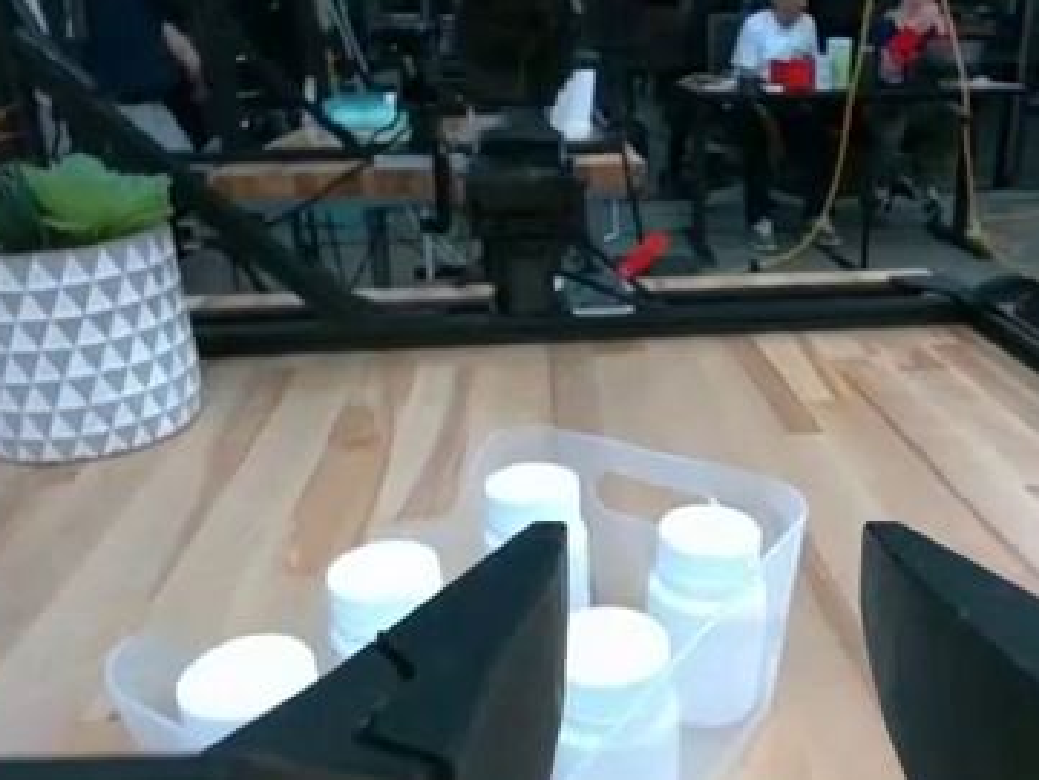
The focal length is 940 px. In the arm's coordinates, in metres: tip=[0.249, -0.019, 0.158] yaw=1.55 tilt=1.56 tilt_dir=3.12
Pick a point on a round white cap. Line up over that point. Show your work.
Round white cap: at (614, 634)
Where the gripper would land: below the image
Error right in the image ≈ -0.024 m
Error up in the image ≈ 0.134 m
Image right, in the arm's axes = (cos(yaw), sin(yaw)) = (cos(1.55), sin(1.55)) = (0.021, 1.000)
Image up, in the arm's axes = (-sin(yaw), cos(yaw)) = (-1.000, 0.021)
Move = error right * image right + error up * image up = -0.024 * (0.021, 1.000) + 0.134 * (-1.000, 0.021) = (-0.135, -0.021) m
New position = tip + move = (0.249, -0.019) + (-0.135, -0.021) = (0.114, -0.040) m
Length of the move = sqrt((-0.135)^2 + (-0.021)^2) = 0.137 m
Already lined up (within 0.02 m)? 0.137 >= 0.02, so no
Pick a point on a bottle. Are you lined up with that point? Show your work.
Bottle: at (718, 660)
Where the gripper would land: below the image
Error right in the image ≈ 0.006 m
Error up in the image ≈ 0.142 m
Image right, in the arm's axes = (cos(yaw), sin(yaw)) = (cos(1.55), sin(1.55)) = (0.021, 1.000)
Image up, in the arm's axes = (-sin(yaw), cos(yaw)) = (-1.000, 0.021)
Move = error right * image right + error up * image up = 0.006 * (0.021, 1.000) + 0.142 * (-1.000, 0.021) = (-0.142, 0.009) m
New position = tip + move = (0.249, -0.019) + (-0.142, 0.009) = (0.107, -0.010) m
Length of the move = sqrt((-0.142)^2 + 0.009^2) = 0.142 m
Lined up (within 0.02 m)? 0.142 >= 0.02, so no
